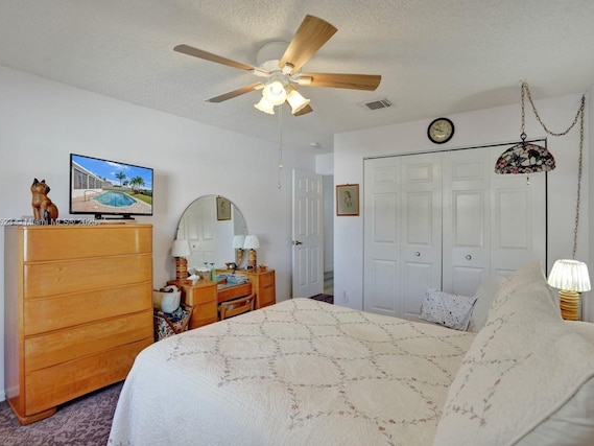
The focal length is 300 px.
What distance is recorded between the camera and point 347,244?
13.6 ft

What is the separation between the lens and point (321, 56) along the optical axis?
6.88 feet

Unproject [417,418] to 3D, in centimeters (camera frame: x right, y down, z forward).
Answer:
(40, 65, 100)

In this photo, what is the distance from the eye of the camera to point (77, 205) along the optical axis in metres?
2.56

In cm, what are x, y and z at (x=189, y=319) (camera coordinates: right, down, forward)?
(-107, 96, 305)

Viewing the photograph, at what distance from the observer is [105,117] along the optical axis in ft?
9.35

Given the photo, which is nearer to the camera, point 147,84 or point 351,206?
point 147,84

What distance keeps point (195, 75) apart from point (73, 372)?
2.38m

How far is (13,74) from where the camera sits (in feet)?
7.71

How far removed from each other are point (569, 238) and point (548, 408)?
3174mm

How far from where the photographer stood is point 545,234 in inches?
117

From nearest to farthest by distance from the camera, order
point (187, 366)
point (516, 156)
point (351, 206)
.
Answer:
point (187, 366), point (516, 156), point (351, 206)

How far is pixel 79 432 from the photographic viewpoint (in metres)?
1.96

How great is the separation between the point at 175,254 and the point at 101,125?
1.40 metres

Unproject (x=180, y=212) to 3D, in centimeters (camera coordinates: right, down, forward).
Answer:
(-133, -12, 347)

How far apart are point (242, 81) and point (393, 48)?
118cm

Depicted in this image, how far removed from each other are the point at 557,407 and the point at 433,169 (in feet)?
11.1

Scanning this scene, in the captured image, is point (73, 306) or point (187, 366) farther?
point (73, 306)

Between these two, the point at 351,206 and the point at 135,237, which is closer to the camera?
the point at 135,237

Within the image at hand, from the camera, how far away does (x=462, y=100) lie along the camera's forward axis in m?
2.95

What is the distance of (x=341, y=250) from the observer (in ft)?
13.7

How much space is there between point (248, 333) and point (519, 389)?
141 cm

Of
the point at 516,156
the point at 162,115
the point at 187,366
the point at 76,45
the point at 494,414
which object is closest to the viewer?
the point at 494,414
